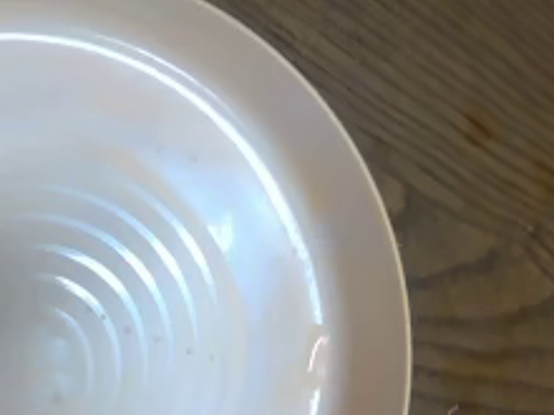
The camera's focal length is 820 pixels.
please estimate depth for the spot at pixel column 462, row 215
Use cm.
Estimated at 26.3 centimeters.

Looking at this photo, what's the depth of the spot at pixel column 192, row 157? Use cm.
It's about 20.1 centimeters away.

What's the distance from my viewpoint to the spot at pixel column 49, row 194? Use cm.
I'd estimate 18.7 centimeters.

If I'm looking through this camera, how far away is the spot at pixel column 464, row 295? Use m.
About 0.265 meters from the camera.

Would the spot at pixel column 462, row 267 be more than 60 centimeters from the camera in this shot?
no

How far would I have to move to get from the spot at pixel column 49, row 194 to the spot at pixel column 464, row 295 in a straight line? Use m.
approx 0.137 meters

